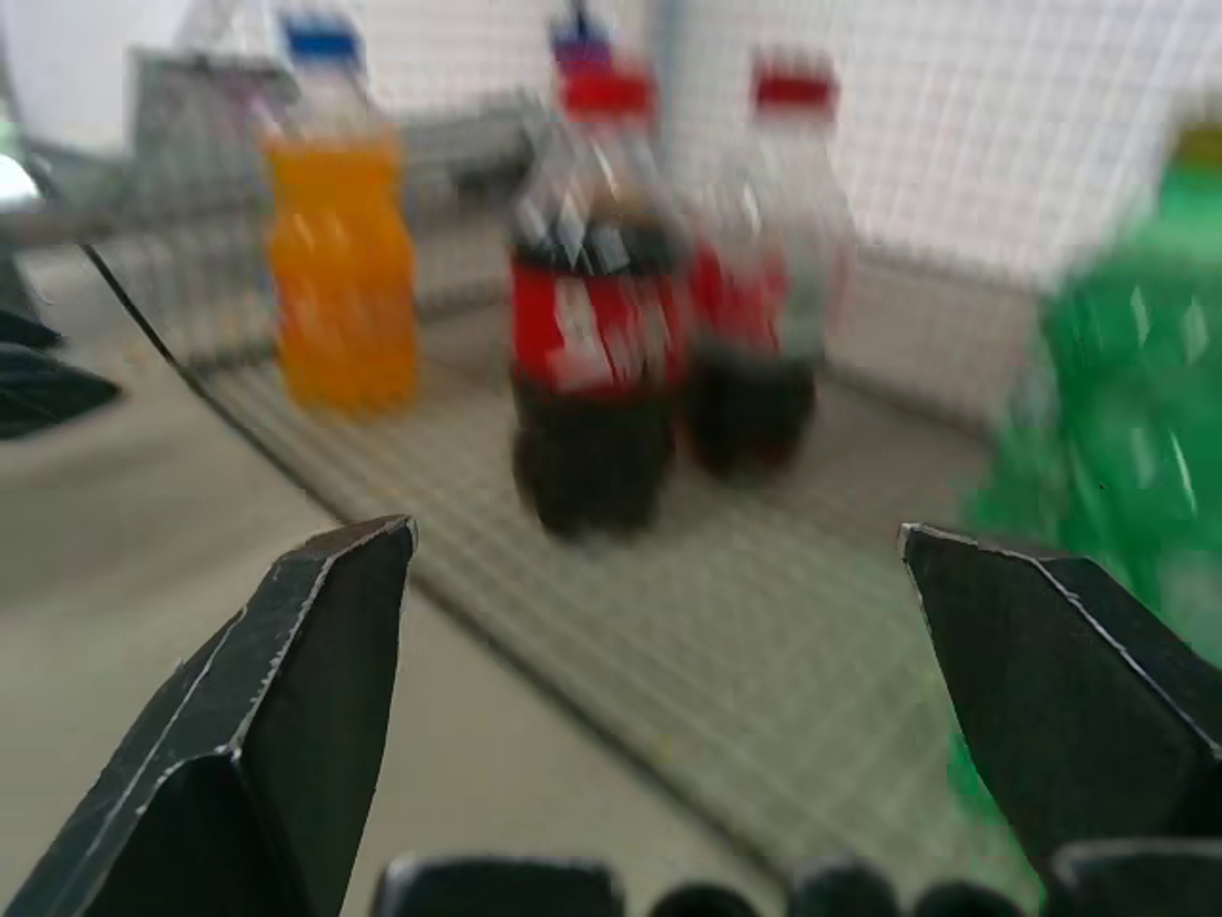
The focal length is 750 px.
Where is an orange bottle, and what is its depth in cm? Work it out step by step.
Pixel: (340, 256)
Opposite edges: (276, 217), (400, 212)
Apparent size = sqrt((400 - 276)**2 + (217 - 212)**2) = 124 px
Actual size ~ 5.2 cm
Depth = focal length * actual size / apparent size = 750 * 5.2 / 124 = 31.5 cm
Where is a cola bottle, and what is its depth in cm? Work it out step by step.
Pixel: (600, 249)
Opposite edges: (514, 299), (682, 299)
Apparent size = 682 - 514 = 168 px
Actual size ~ 5.6 cm
Depth = focal length * actual size / apparent size = 750 * 5.6 / 168 = 25.0 cm
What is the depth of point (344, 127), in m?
0.31
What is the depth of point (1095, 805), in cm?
6.7
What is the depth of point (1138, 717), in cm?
6.3
